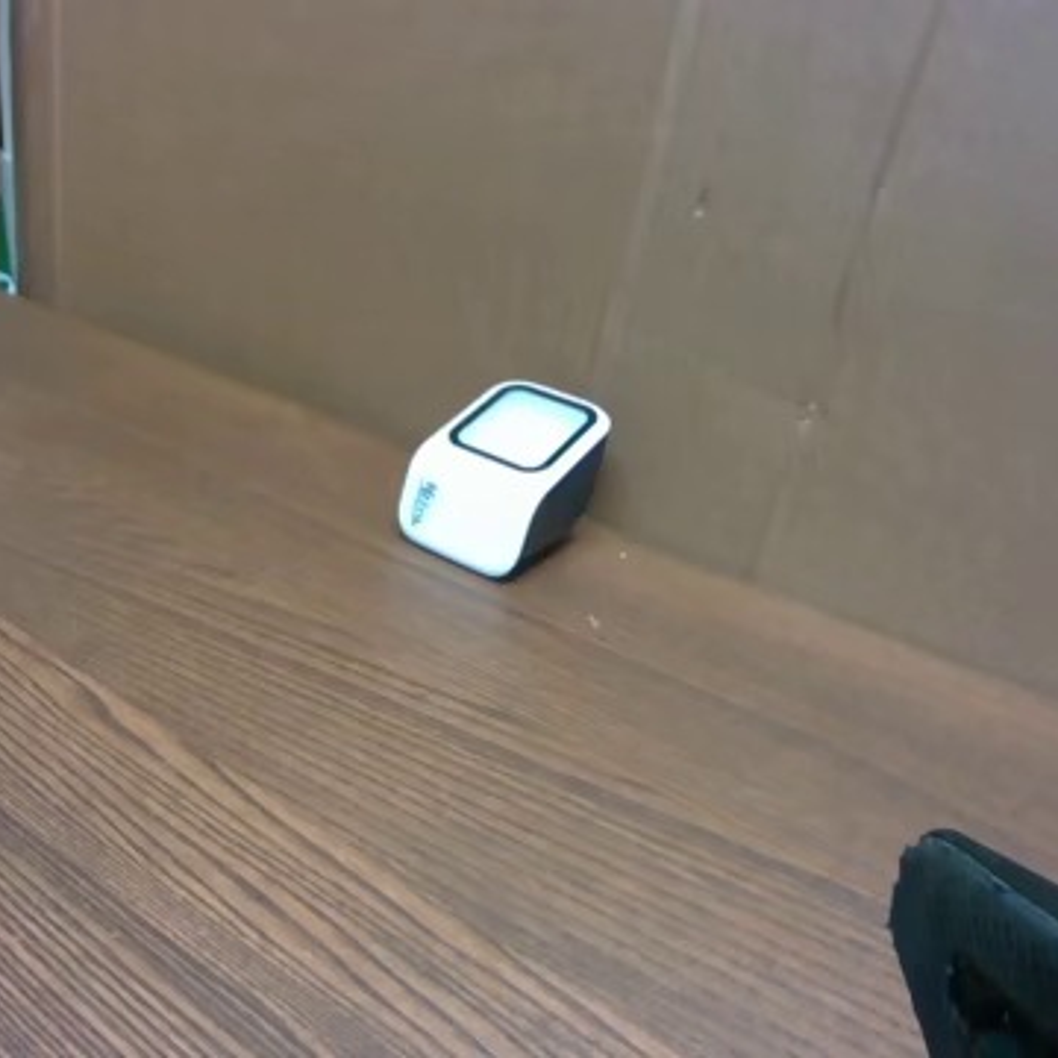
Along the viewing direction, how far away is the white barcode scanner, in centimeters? 56.8 cm
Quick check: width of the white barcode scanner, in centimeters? 10.9 cm
